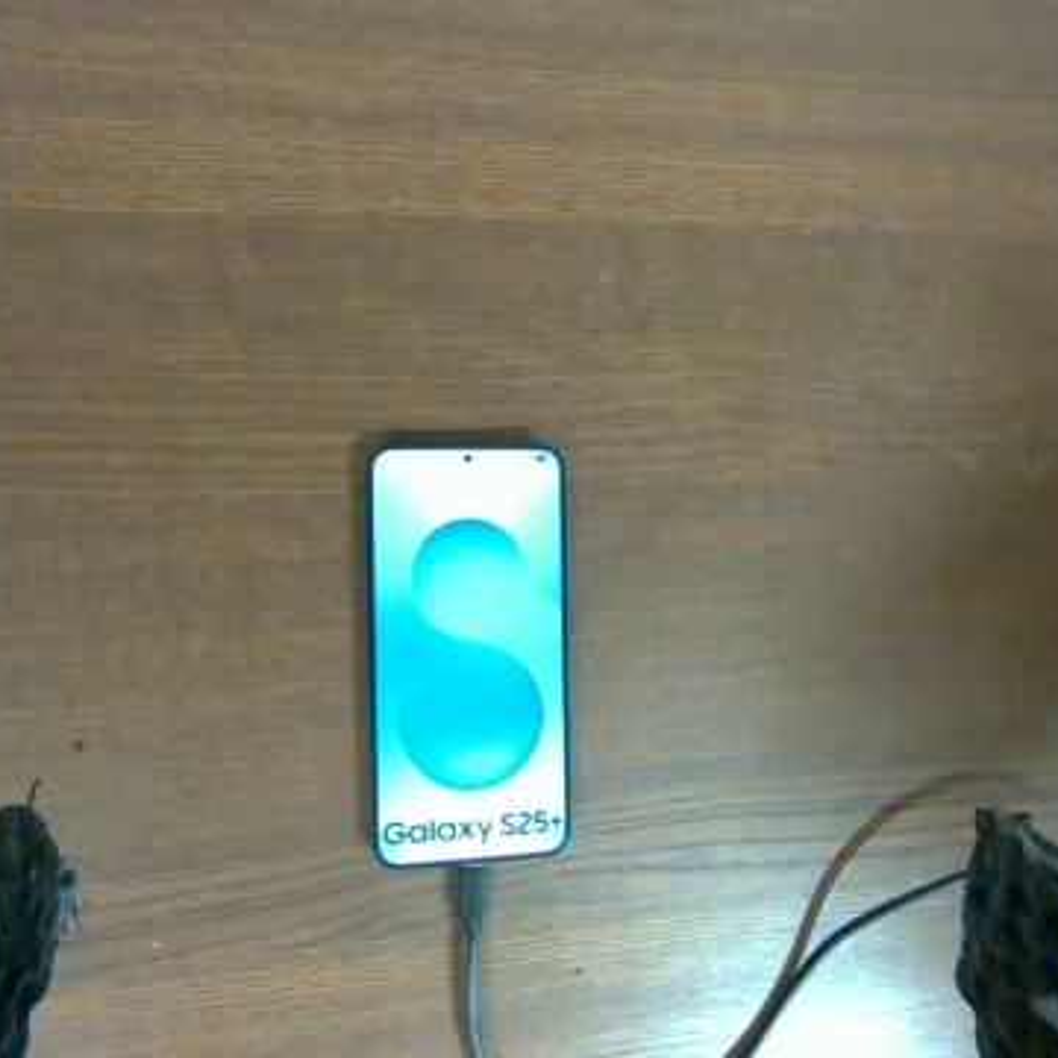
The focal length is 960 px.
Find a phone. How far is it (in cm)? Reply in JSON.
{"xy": [465, 504], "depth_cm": 36.2}
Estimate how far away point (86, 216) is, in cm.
34.2
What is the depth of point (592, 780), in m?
0.38
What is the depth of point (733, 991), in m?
0.40
